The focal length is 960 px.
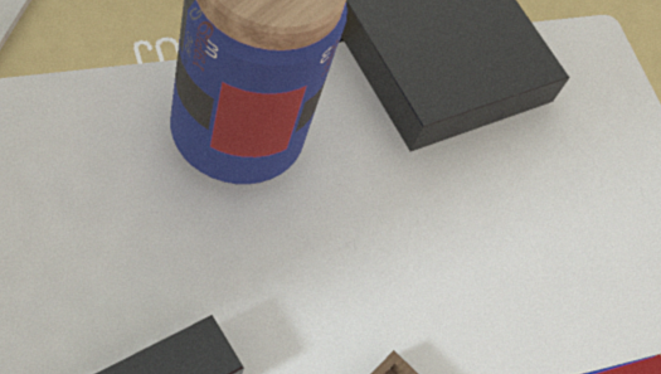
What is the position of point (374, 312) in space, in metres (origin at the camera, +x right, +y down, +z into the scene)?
(0.022, 0.064, 0.487)

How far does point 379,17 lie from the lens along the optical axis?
1.802ft

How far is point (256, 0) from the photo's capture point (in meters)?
0.40

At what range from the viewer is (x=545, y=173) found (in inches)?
21.76

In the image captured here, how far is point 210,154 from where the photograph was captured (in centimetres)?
48.1

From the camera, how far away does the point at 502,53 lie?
555 mm

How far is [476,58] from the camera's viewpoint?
54.9 cm

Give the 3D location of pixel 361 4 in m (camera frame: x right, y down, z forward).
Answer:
(0.018, -0.105, 0.551)

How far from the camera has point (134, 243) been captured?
0.48m

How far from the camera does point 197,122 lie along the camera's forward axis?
1.531 ft

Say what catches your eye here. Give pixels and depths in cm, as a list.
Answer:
- jar [256,45]: 40.6 cm
